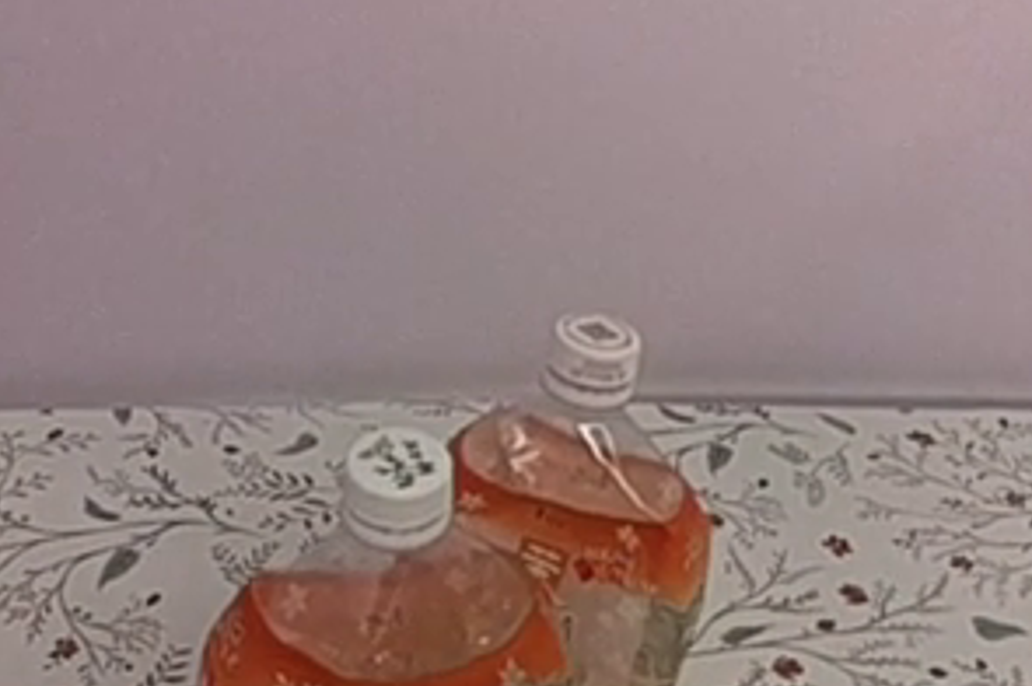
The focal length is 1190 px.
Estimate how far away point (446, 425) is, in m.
0.681
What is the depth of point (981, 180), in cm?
72.0
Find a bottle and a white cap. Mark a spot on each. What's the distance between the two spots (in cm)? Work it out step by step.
Bottle: pixel (383, 677), depth ≈ 33.4 cm
White cap: pixel (400, 467), depth ≈ 31.6 cm
Gap across the image ≈ 6.0 cm
Depth gap = 33.4 - 31.6 = 1.8 cm
Straight-line distance = sqrt(gap across the image^2 + depth gap^2) = sqrt(6.0^2 + 1.8^2) = 6.3 cm
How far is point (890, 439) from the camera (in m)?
0.749
